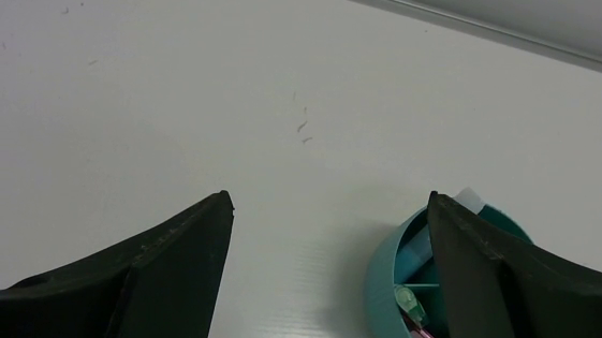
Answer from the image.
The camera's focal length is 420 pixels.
what is distance of the mint-green stick @ column 409, row 303 to the camera
In centimeters, please. Answer in JSON.
Answer: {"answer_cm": 29.0}
How far ahead along the tool axis is the tub @ column 388, row 295 from the TCP? In centimeters, please. Answer in JSON.
Answer: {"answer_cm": 3.8}
how much to nudge the hand left or right for the tub @ column 388, row 295
In centimeters, please. Answer in JSON. Use signs: + is left.
Answer: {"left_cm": -3.8}
